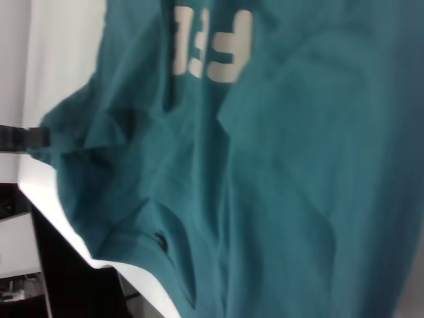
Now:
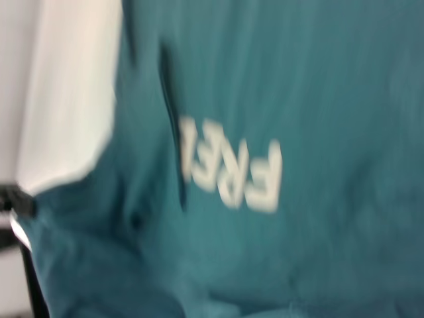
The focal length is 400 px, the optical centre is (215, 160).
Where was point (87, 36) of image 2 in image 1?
out of view
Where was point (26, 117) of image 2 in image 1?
[30, 73]
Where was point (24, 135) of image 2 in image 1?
[29, 92]
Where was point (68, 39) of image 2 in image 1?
out of view
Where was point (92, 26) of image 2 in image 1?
out of view
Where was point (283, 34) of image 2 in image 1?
out of view
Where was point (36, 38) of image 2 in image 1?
out of view
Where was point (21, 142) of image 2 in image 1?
[26, 100]
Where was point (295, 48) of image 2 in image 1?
out of view
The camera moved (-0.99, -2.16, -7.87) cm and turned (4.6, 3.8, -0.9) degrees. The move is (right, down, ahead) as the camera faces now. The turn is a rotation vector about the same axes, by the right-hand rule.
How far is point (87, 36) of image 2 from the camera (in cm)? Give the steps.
In image 1: out of view, so can't triangulate
Depth: about 62.5 cm
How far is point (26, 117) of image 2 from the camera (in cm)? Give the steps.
In image 1: (30, 73)
Lens distortion: small
Corrected for the turn = (30, 73) rotated by (-4.6, -3.8, 0.9) degrees = (1, 101)
Shift in x = 1 - 26 = -25 px
Pixels from centre = 1 - 215 = -214 px
Depth = (focal length * move right - pixels from centre * move ahead) / shift = (400 * (-0.99) - (-214) * (-7.87)) / (-25) = (-396 - 1684.18) / (-25) = -2080.18 / (-25) = 83.2 cm
